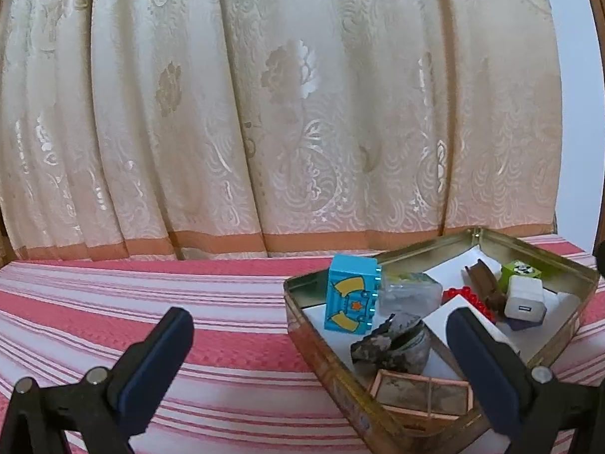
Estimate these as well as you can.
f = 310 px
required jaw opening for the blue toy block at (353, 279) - 4cm.
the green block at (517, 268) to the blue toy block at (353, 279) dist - 20cm.
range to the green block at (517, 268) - 29cm.
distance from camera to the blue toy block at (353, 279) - 24cm.
